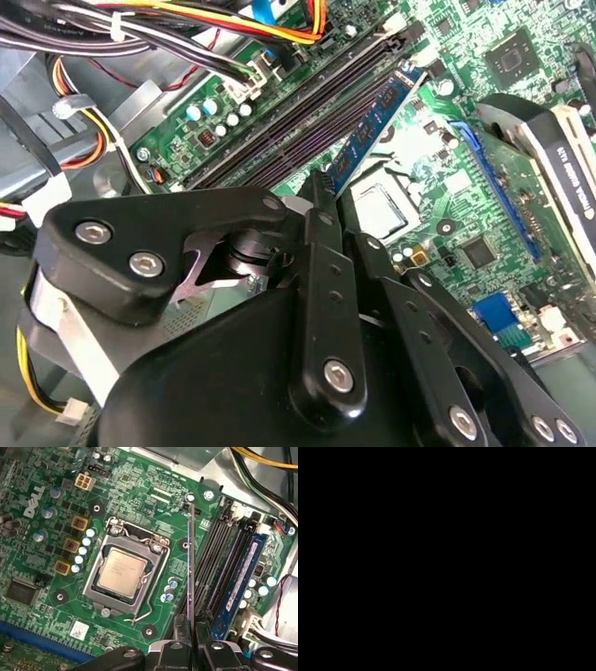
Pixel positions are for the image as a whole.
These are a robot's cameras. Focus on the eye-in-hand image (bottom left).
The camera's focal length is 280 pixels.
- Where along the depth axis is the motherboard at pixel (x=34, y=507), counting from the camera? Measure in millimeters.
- Depth: 216 mm.
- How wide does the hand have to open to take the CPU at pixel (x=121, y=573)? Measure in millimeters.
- Close to 31 mm.
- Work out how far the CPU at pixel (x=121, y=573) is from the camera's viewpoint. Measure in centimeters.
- 21.4 cm.
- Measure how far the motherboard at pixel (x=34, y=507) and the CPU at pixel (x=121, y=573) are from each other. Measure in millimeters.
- The distance is about 85 mm.
